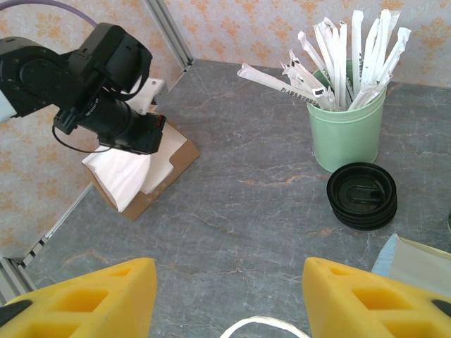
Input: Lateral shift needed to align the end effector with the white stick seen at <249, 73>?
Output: Right by 2.2 centimetres.
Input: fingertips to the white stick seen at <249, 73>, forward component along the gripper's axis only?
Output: ~23.7 centimetres.
